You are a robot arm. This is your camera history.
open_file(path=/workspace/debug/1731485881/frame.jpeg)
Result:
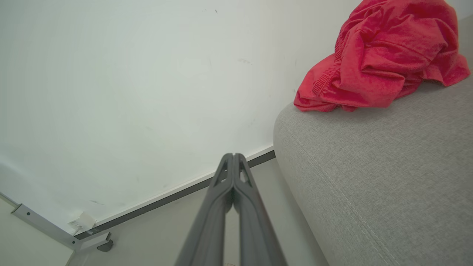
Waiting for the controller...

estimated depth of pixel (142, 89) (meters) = 0.617
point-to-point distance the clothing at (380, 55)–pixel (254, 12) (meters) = 0.437
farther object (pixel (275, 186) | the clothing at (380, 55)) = pixel (275, 186)
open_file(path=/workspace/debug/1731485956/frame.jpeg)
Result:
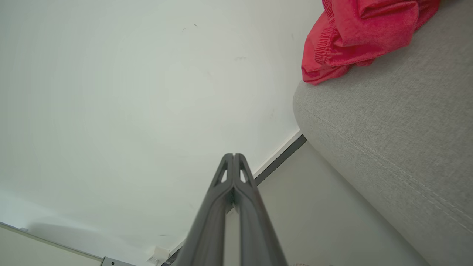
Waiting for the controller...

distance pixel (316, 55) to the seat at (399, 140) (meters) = 0.153
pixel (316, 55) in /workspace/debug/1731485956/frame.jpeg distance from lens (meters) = 0.253
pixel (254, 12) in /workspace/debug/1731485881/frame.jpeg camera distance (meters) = 0.533
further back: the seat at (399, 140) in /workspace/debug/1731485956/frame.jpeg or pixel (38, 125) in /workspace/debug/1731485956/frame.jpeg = pixel (38, 125) in /workspace/debug/1731485956/frame.jpeg
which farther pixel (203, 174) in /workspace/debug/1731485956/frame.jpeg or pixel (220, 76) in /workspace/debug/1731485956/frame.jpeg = pixel (203, 174) in /workspace/debug/1731485956/frame.jpeg
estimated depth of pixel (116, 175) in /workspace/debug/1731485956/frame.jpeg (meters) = 0.743
